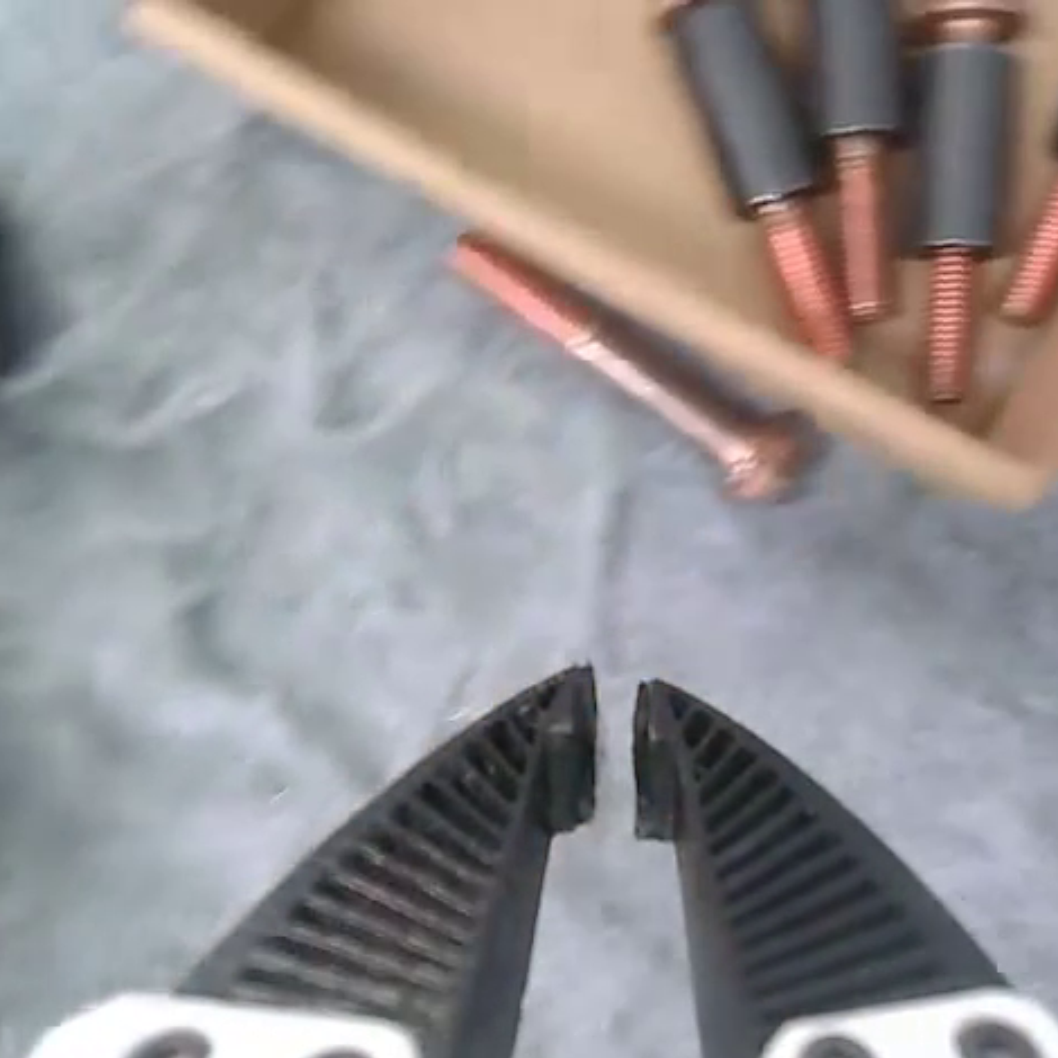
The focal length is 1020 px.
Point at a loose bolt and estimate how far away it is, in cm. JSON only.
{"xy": [617, 368], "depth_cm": 19.3}
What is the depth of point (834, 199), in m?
0.19
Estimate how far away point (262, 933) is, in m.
0.09
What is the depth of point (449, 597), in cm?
20.2
